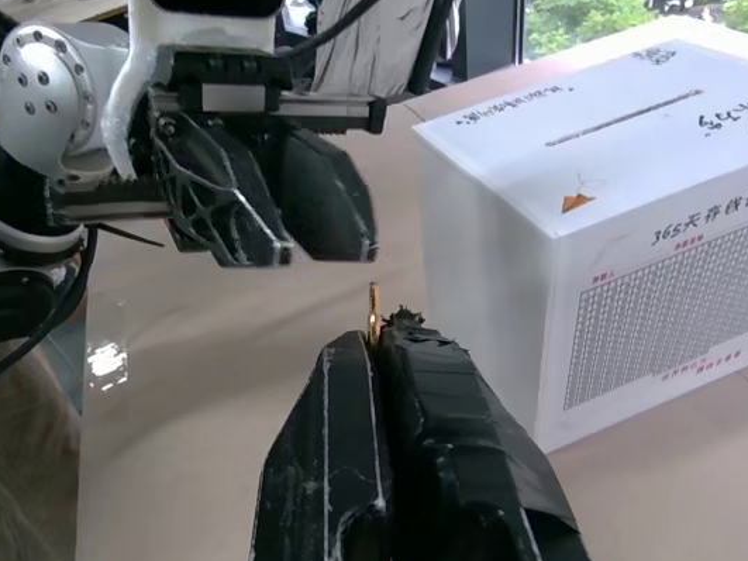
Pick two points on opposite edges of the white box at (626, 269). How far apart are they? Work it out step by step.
Real size ≈ 18.6 cm
Endpoints: (563, 78), (669, 398)
Size in pixels = √((669 - 563)² + (398 - 78)²) = 337 px
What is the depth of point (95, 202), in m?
0.17
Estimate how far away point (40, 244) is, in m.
0.31
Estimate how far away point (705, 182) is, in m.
0.22
